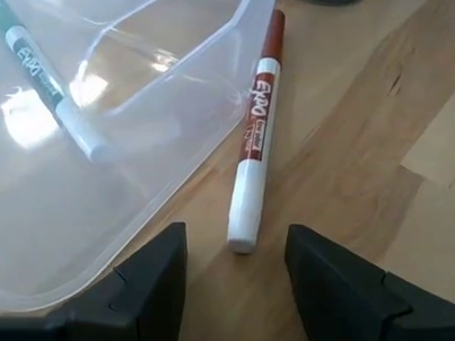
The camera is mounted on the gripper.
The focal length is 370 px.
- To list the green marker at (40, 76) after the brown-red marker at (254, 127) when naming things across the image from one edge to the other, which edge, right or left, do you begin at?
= right
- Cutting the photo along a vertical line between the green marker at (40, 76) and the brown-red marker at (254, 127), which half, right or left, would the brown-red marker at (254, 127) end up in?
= right
